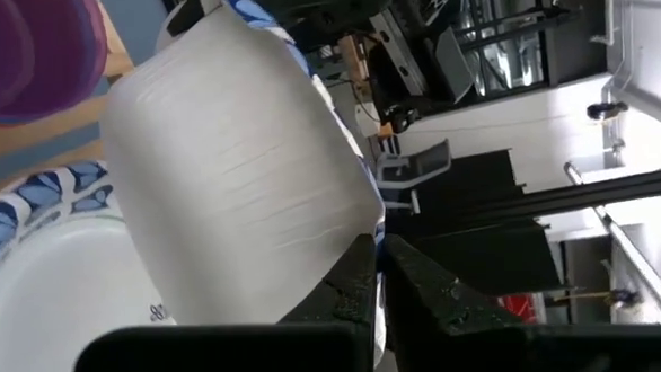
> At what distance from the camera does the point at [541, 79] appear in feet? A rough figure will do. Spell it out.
Thirteen feet
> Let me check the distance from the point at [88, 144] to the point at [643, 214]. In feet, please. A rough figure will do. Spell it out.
Thirteen feet
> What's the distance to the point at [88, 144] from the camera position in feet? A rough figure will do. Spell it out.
One foot
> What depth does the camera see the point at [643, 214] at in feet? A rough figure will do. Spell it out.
Ten feet
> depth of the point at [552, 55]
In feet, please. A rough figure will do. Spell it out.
Twelve feet
